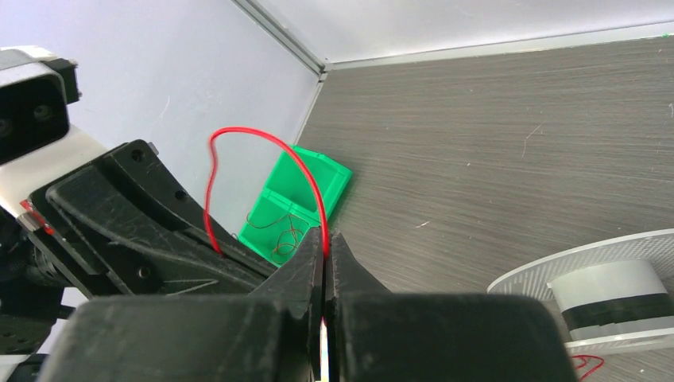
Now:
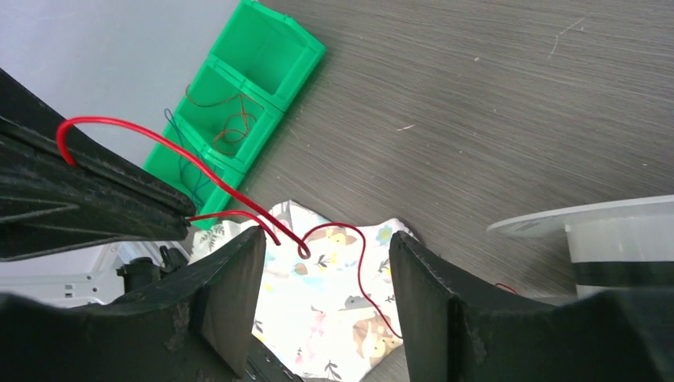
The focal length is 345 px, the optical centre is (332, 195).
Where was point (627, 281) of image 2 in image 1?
[597, 319]
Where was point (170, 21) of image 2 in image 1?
[233, 167]
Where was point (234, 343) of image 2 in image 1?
on the gripper
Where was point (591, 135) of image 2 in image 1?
[571, 210]
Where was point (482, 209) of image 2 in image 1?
hidden
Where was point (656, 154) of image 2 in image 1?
[626, 219]
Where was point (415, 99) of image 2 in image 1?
[426, 200]
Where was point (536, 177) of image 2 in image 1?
[535, 250]
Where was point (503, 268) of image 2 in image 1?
hidden
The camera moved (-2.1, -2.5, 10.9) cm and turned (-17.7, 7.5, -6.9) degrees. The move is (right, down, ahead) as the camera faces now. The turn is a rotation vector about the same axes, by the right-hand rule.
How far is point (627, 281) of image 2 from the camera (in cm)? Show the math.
Same point in image 1: (597, 319)
Lens distortion: small
Without the rotation = (597, 319) rotated by (17.7, -7.5, 6.9) degrees = (509, 226)
Parallax in x = 509 - 627 = -118 px
Pixels from centre = 509 - 332 = 177 px
Depth = (focal length · move right - pixels from centre · move ahead) / parallax = (345 · (-2.1) - 177 · 10.9) / (-118) = (-724.5 - 1929.3) / (-118) = -2653.8 / (-118) = 22.5 cm
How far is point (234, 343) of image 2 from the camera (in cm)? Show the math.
Same point in image 1: it moves with the camera, so can't triangulate
Depth ≈ 10.4 cm
